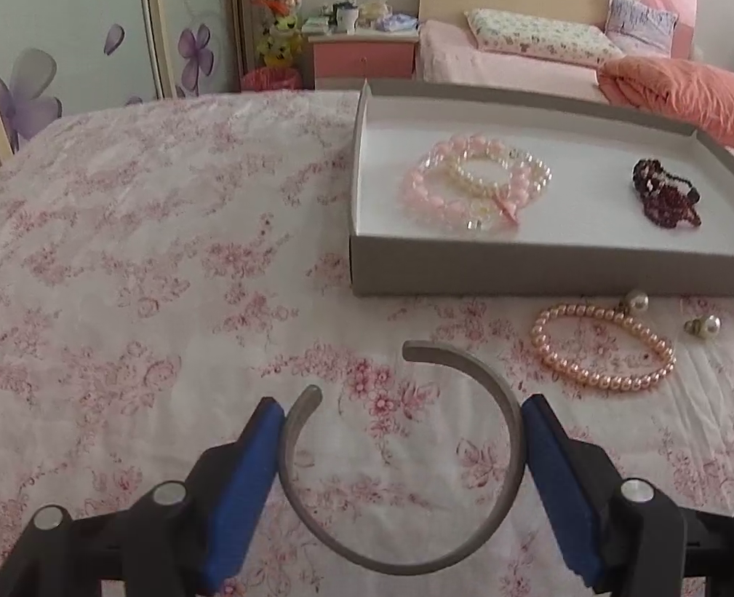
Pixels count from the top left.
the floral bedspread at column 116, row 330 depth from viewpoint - 19.4 centimeters
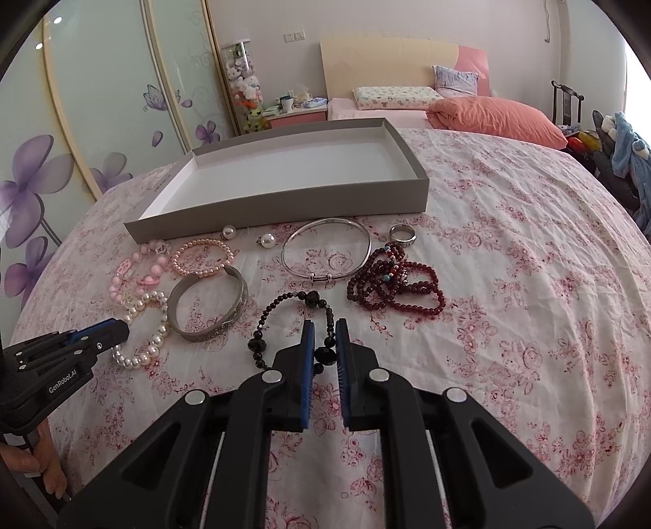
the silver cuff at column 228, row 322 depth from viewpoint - 15.7 centimeters
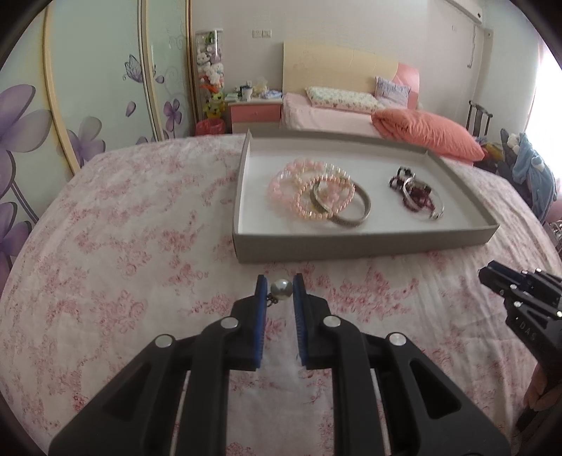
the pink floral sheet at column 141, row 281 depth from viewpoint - 15.4 centimeters
